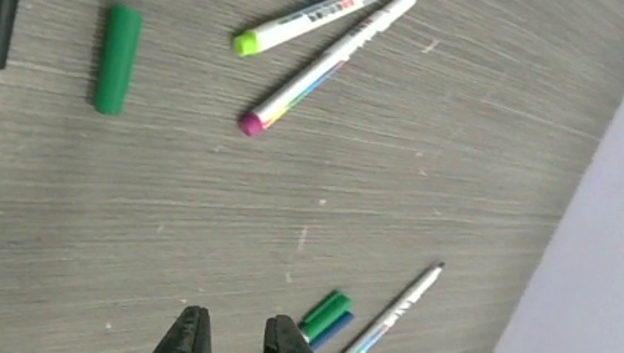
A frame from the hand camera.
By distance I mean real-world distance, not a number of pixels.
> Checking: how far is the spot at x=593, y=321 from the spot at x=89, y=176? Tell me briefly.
roughly 562 mm
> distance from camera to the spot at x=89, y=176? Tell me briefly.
Close to 265 mm.
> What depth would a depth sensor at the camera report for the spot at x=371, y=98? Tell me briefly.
Maybe 380 mm.
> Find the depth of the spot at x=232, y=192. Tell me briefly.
Approximately 329 mm.
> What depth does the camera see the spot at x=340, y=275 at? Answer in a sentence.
It's roughly 429 mm from the lens.
